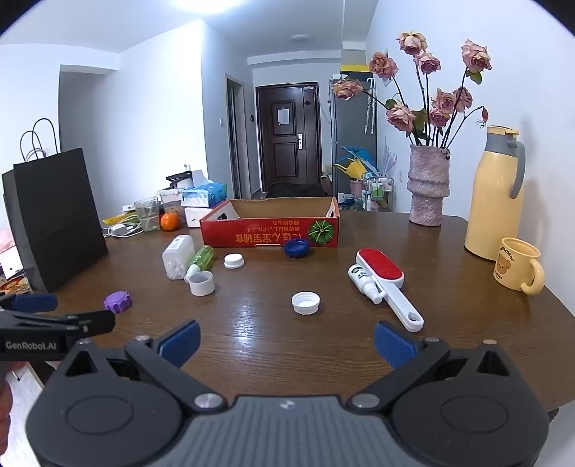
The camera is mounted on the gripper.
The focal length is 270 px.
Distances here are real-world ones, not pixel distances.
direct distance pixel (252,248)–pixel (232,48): 13.7 ft
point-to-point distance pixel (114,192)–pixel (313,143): 11.4 ft
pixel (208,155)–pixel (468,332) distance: 10.3 ft
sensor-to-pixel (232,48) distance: 10.2 ft
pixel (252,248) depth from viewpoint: 2.0 ft
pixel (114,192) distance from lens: 10.4 ft
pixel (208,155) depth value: 9.5 ft
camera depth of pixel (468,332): 1.0 ft
